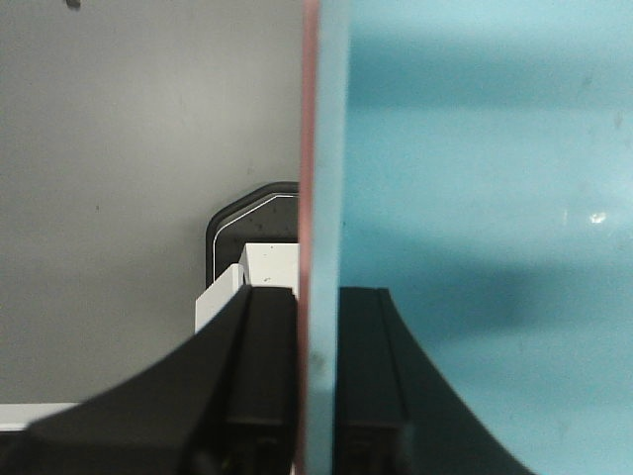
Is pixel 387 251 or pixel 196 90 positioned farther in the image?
pixel 196 90

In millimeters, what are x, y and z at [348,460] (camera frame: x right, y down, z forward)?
(6, 36, 71)

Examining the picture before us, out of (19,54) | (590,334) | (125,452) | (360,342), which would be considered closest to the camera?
(125,452)

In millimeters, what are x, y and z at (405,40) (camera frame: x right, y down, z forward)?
(29, -51, 144)

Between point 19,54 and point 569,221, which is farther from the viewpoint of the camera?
point 19,54

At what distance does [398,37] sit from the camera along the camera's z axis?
0.476 feet

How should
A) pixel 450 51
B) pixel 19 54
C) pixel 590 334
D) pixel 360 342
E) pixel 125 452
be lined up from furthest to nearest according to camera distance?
pixel 19 54 → pixel 590 334 → pixel 450 51 → pixel 360 342 → pixel 125 452

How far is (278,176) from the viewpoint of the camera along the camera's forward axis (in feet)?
3.48

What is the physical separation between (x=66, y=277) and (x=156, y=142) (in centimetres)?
36.1

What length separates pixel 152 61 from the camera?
0.94 meters

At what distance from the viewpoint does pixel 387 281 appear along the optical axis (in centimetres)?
15.2

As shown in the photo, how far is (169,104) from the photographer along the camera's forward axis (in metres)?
0.94

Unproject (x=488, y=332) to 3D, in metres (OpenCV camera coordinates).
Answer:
(0.060, 0.039, 0.161)

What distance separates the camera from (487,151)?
0.486 ft

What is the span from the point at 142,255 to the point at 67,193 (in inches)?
7.41

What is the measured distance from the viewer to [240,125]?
1005 mm

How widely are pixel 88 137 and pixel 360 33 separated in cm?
89.0

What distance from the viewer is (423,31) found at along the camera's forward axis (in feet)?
0.47

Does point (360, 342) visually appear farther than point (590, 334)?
No

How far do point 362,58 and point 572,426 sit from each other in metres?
0.15

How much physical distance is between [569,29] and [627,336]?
4.23 inches

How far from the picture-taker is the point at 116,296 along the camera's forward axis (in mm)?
1034

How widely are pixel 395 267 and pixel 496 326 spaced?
41mm
